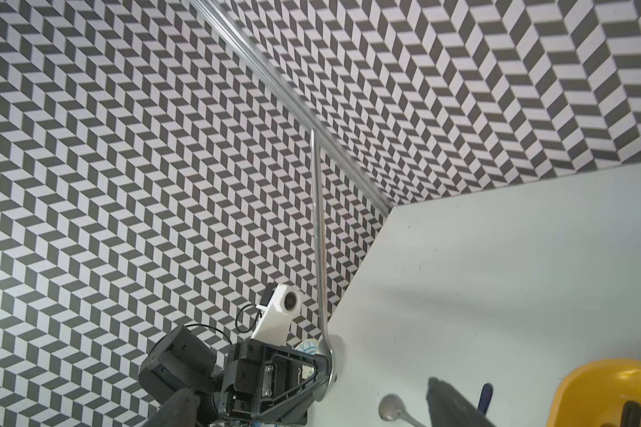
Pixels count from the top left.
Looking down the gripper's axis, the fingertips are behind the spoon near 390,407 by 20.1 centimetres.
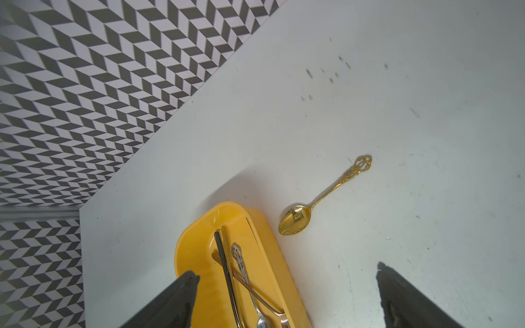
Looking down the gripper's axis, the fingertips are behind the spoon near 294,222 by 15.4 centimetres.
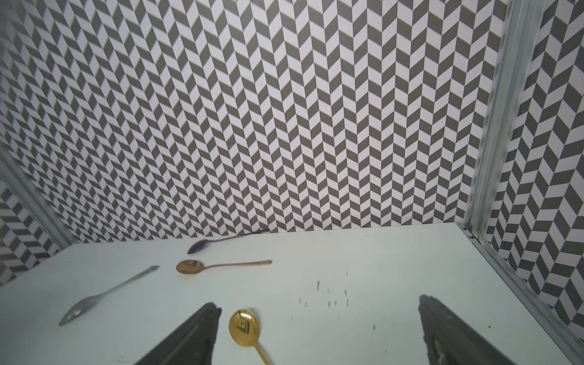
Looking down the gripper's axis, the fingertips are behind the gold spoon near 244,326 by 12.9 centimetres.
